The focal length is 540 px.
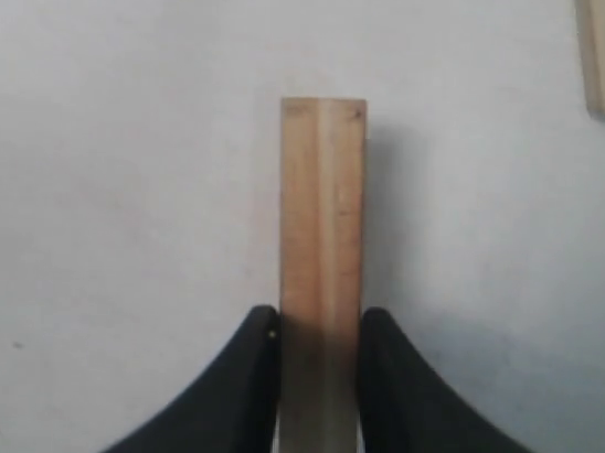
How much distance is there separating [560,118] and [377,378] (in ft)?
0.298

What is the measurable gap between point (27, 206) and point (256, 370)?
8.6 centimetres

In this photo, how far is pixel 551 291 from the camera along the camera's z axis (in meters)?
0.149

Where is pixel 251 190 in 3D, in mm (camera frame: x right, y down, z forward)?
(-13, -9, 141)

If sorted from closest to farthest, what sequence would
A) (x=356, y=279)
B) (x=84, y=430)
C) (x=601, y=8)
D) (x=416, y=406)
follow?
(x=416, y=406), (x=356, y=279), (x=601, y=8), (x=84, y=430)

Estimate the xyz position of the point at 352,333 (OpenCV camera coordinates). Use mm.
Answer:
(10, 21, 108)

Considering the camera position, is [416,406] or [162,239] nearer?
[416,406]

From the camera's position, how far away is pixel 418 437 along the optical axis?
69 millimetres

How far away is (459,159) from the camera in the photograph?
140 millimetres

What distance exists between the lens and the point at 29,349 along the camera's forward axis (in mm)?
148

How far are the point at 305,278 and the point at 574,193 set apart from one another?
0.081 m

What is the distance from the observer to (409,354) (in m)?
0.094

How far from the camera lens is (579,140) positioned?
13.9cm

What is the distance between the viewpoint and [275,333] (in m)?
0.108

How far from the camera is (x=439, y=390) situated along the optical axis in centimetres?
8.1

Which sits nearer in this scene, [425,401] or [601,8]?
[425,401]

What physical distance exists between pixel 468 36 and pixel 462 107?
0.057 ft

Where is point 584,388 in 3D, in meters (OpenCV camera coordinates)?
(0.079, 0.046, 0.155)

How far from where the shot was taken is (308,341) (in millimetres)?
99

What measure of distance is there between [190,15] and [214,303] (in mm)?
74

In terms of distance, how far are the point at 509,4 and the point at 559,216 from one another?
56mm

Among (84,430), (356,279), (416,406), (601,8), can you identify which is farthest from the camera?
(84,430)

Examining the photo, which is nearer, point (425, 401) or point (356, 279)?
point (425, 401)
